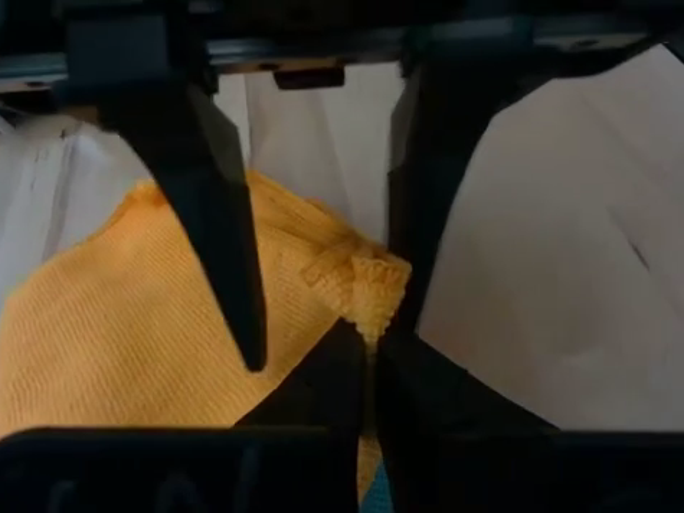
Q: Quick one: depth of the orange towel seen at column 363, row 291?
A. 53 mm B. 106 mm C. 213 mm D. 27 mm
A: B.
Q: Quick one: depth of the point at column 428, row 136?
A. 106 mm B. 51 mm
A: A.
Q: Quick one: depth of the point at column 575, row 251?
A. 171 mm B. 418 mm C. 267 mm D. 655 mm
A: A.
